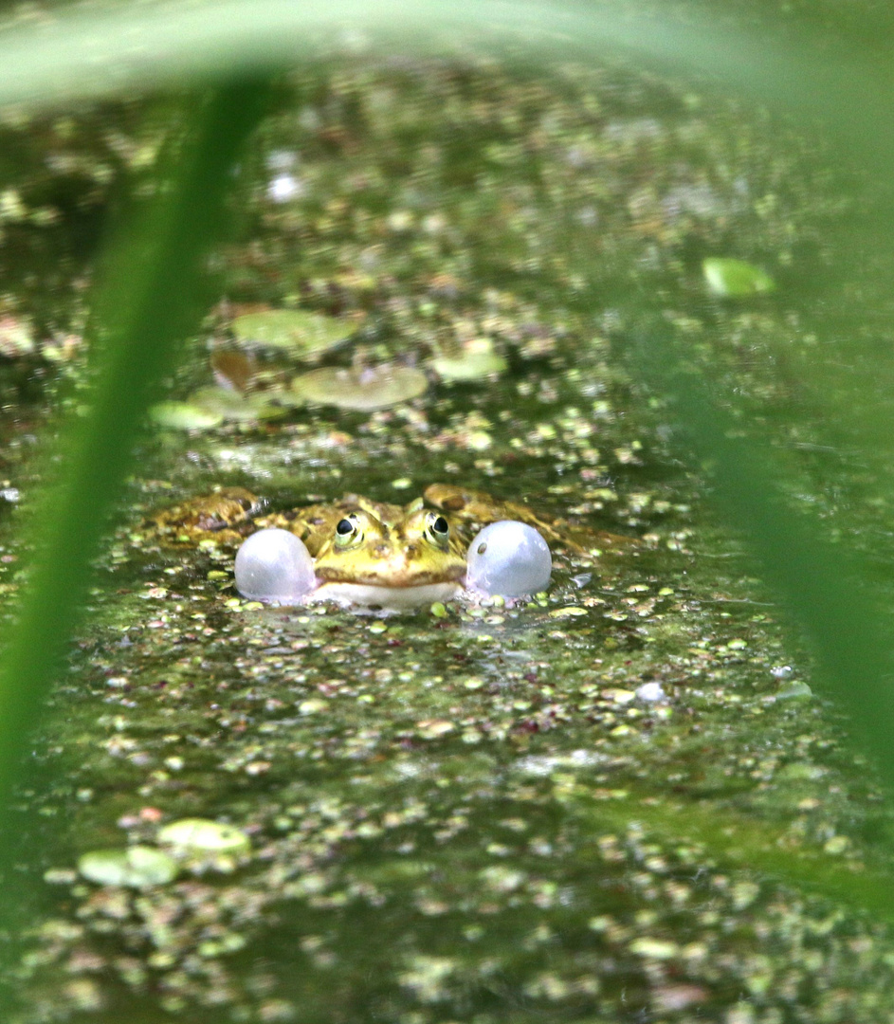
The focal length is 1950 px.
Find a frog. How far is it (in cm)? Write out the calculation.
Pixel: (378, 540)
Opposite edges: (153, 521), (628, 540)
Size in the image = sqrt((628 - 153)^2 + (540 - 521)^2) = 475 px
Physical size: about 8.7 cm
Depth = focal length * physical size / size in the image = 1950 * 8.7 / 475 = 35.7 cm
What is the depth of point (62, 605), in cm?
15.5
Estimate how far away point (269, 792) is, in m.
0.29
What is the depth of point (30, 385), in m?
0.42
